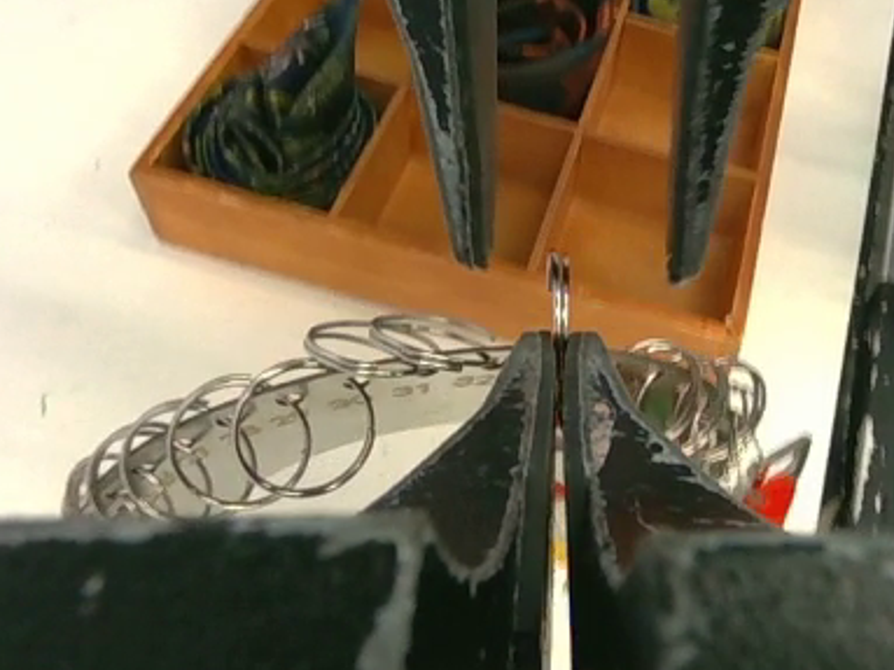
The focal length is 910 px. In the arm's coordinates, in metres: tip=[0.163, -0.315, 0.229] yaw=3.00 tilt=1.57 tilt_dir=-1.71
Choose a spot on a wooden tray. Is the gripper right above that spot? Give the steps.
Wooden tray: pixel (584, 185)
Spot straight below the gripper: (559, 349)
Error right in the image ≈ 0.021 m
Error up in the image ≈ 0.212 m
Image right, in the arm's axes = (cos(yaw), sin(yaw)) = (cos(3.00), sin(3.00)) = (-0.990, 0.141)
Image up, in the arm's axes = (-sin(yaw), cos(yaw)) = (-0.141, -0.990)
Move = error right × image right + error up × image up = 0.021 × (-0.990, 0.141) + 0.212 × (-0.141, -0.990) = (-0.051, -0.207) m
Target = tip + move = (0.163, -0.315) + (-0.051, -0.207) = (0.112, -0.522) m
Distance to move = √((-0.051)² + (-0.207)²) = 0.213 m
Lined up (within 0.02 m)? 0.213 ≥ 0.02, so no
